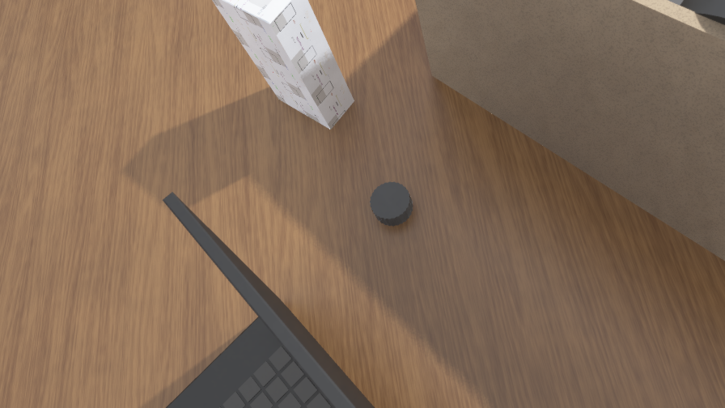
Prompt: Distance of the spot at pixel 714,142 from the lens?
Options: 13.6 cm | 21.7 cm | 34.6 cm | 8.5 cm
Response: 34.6 cm

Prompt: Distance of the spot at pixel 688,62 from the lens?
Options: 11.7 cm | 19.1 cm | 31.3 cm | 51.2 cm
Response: 31.3 cm

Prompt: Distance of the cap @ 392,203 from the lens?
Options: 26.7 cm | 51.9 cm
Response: 51.9 cm

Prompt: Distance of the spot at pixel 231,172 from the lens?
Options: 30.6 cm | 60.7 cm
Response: 60.7 cm

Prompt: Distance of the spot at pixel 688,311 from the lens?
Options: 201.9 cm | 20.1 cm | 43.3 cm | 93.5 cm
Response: 43.3 cm

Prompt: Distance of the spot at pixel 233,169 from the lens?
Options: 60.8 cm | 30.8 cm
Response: 60.8 cm

